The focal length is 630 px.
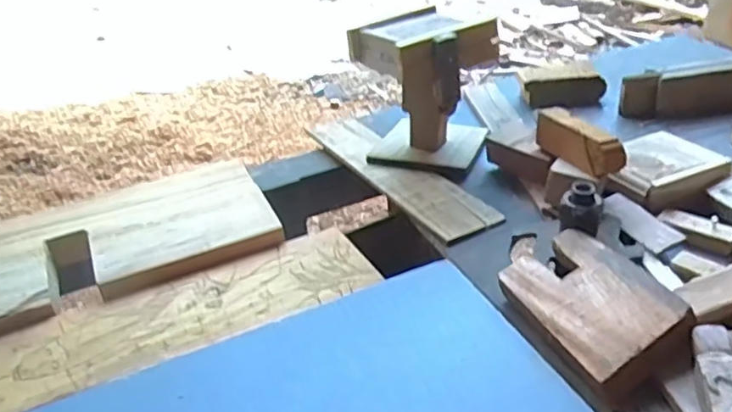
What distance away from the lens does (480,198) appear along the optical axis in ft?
2.24

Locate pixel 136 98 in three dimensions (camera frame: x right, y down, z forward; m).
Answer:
(-0.884, -0.414, 2.438)

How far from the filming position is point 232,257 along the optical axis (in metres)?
0.62

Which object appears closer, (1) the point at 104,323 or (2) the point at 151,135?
(1) the point at 104,323

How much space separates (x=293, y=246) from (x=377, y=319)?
145mm

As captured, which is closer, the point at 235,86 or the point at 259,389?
the point at 259,389

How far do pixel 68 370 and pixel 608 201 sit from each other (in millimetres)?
521

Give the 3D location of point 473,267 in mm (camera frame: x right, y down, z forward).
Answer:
(100, 57, 586)

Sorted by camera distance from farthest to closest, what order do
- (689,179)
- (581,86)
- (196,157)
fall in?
(196,157) > (581,86) > (689,179)

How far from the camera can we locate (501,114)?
2.755 feet

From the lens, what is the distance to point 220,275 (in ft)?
1.98

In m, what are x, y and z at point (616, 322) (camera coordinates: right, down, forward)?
(0.184, 0.086, 0.465)

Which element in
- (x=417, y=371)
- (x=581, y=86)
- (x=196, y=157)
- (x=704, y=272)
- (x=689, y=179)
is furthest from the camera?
(x=196, y=157)

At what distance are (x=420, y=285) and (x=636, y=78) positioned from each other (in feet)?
1.45

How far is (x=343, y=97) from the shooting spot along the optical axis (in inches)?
99.57

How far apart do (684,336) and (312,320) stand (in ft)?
0.94

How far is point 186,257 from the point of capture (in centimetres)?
60.8

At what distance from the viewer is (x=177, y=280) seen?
59.7 centimetres

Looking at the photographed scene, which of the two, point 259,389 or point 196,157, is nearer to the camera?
point 259,389

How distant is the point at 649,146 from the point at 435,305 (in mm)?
321

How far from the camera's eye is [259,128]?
228.7 cm

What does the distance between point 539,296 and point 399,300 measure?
0.382 ft

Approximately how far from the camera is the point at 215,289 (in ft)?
1.93
